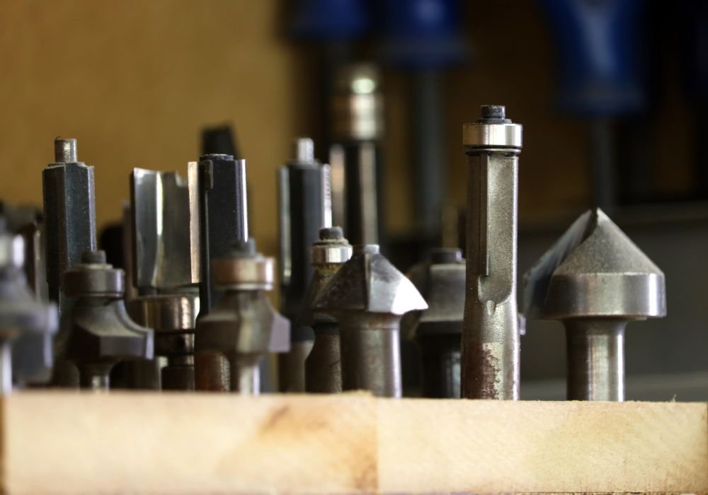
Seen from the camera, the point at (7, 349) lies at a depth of 14.6 inches.
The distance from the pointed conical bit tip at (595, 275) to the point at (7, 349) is 5.4 inches.
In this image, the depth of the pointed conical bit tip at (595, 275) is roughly 17.5 inches.
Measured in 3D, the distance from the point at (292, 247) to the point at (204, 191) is 3.5 inches.
